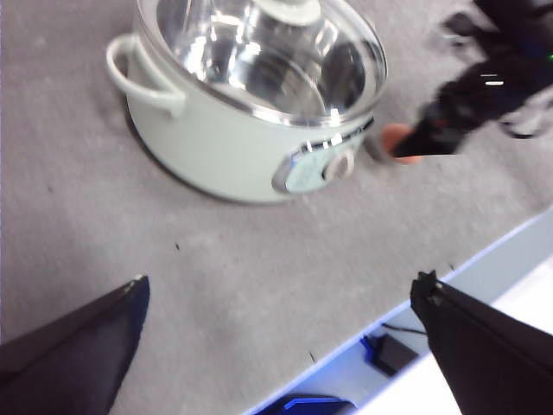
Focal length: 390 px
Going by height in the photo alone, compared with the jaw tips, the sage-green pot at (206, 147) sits higher.
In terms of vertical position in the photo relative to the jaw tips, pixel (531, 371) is further down.
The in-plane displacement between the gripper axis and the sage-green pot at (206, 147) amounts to 0.064 m to the left and 0.004 m up.
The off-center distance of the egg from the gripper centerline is 0.142 m to the right.
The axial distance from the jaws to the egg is 0.372 m.
